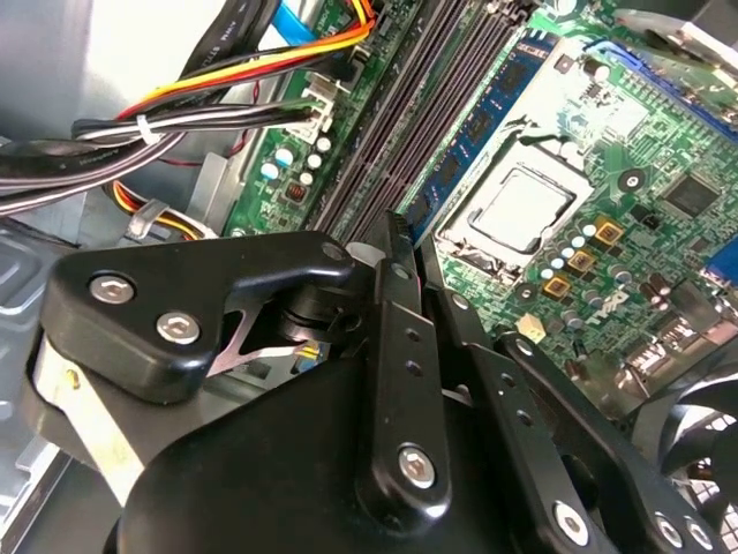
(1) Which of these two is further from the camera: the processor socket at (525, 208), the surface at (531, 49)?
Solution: The processor socket at (525, 208).
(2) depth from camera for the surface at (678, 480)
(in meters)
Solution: 0.204 meters.
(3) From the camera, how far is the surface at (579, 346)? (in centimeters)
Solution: 26.2 centimeters.
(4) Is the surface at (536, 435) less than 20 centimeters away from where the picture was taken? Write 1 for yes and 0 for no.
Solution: 1
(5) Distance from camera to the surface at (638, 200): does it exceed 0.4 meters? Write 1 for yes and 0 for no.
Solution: 0
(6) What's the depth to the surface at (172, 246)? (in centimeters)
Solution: 8.9 centimeters.
